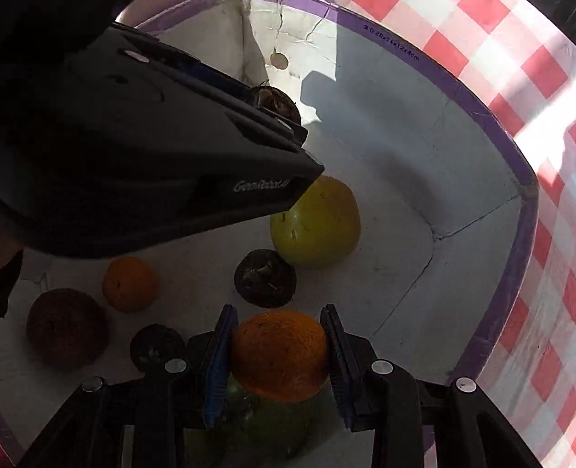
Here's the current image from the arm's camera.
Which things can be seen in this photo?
Fruit, a bin, black gripper parts, patterned cloth

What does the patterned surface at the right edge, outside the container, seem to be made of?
Woven fabric

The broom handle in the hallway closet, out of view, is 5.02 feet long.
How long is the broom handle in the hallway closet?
The broom handle is 5.02 feet long.

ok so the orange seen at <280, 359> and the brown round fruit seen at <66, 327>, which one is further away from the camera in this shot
The brown round fruit

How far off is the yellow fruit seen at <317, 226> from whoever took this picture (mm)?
154 millimetres

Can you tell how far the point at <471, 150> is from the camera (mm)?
142 millimetres

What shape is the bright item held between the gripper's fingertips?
It is round, like a ball.

